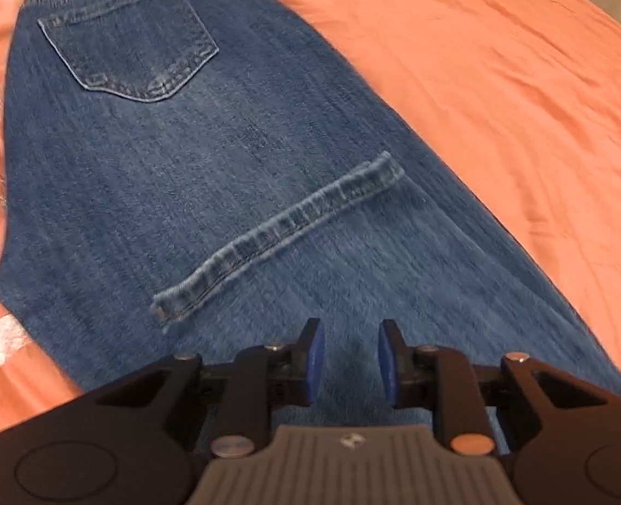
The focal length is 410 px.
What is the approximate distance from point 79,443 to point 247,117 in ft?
0.837

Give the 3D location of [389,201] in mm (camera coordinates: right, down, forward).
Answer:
(51, -33, 263)

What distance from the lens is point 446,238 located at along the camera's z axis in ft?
0.852

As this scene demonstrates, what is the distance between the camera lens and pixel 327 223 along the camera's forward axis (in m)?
0.249

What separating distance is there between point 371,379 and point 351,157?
152 mm

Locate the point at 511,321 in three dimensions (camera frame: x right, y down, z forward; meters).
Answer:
(0.129, 0.046, 0.241)

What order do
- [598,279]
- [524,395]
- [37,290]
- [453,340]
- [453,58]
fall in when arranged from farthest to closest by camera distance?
[453,58] > [598,279] > [453,340] > [37,290] > [524,395]

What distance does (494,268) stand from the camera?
25.6cm

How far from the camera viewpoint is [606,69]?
0.507m

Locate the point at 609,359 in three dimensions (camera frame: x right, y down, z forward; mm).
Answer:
(222, 85, 240)

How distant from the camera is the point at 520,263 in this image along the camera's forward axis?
0.263 m

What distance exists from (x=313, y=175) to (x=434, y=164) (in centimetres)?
9.5

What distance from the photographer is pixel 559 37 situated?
0.517 metres

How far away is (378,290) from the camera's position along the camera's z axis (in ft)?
0.775

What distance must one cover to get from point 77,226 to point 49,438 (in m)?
0.184

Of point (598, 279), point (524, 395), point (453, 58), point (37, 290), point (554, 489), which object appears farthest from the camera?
point (453, 58)

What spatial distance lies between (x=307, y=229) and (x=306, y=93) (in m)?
0.119

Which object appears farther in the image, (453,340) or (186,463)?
(453,340)

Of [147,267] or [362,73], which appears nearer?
[147,267]

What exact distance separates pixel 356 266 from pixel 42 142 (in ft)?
0.728

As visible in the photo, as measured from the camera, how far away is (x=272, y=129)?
277mm

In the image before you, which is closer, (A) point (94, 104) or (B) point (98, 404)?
(B) point (98, 404)

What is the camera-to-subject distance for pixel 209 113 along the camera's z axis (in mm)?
271
